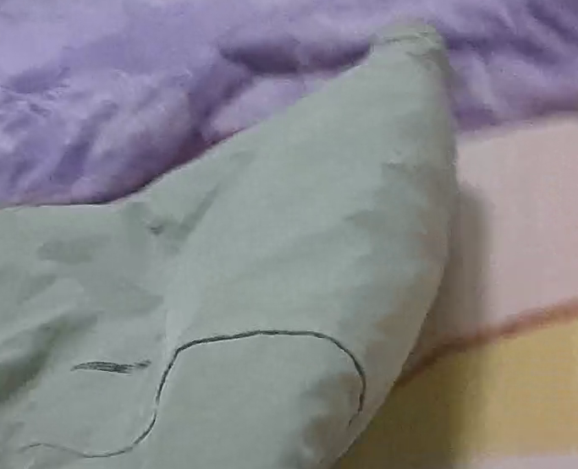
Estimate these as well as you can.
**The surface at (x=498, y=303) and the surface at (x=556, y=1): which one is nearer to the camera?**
The surface at (x=498, y=303).

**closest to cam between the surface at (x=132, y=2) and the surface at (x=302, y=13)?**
The surface at (x=302, y=13).

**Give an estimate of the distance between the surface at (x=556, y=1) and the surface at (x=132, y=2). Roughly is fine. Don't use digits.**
Forty-nine centimetres.

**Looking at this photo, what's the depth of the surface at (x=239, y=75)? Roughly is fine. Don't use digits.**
Forty-eight centimetres.

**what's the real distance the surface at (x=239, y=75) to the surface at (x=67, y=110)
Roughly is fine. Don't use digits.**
Sixteen centimetres.

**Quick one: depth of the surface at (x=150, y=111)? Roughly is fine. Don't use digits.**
Forty-seven centimetres.

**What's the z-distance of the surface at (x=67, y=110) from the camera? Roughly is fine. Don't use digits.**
Fifty-two centimetres.

